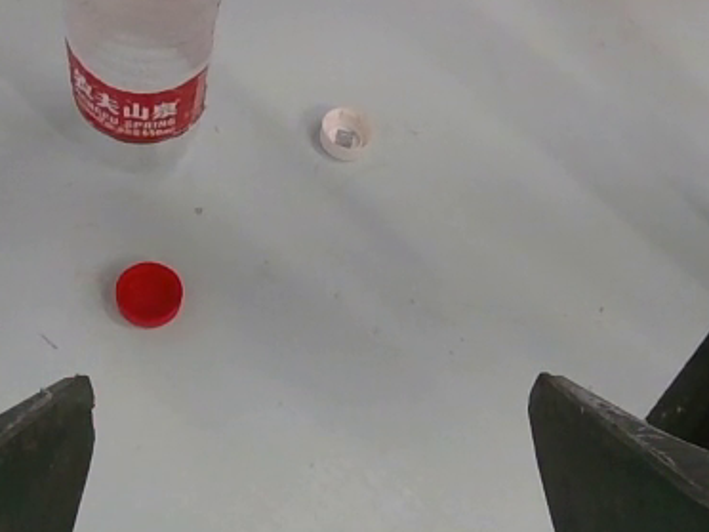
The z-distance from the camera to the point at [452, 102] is 48.3 cm.
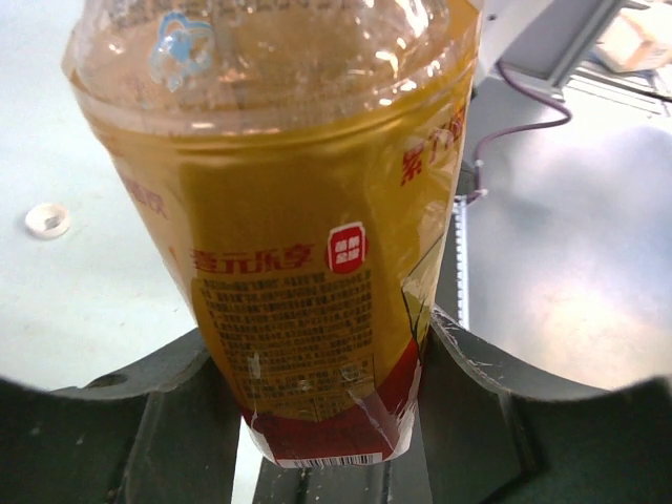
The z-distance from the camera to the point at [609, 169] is 58.3 cm.
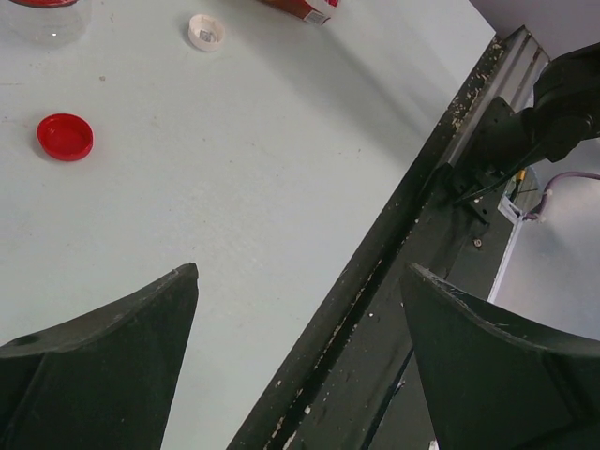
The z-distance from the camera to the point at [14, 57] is 25.4 cm.
